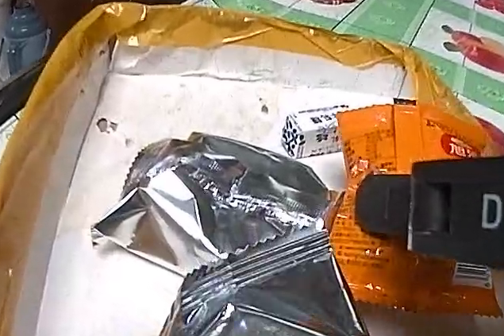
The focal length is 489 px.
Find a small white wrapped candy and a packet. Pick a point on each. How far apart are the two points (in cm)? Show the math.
Small white wrapped candy: pixel (313, 130), depth ≈ 22.3 cm
Packet: pixel (401, 268), depth ≈ 15.5 cm
Gap across the image ≈ 6.4 cm
Depth gap = 22.3 − 15.5 = 6.8 cm
Total distance = √(gap across the image² + depth gap²) = √(6.4² + 6.8²) = 9.3 cm
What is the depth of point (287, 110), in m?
0.263
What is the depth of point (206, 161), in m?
0.181
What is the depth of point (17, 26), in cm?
128.7
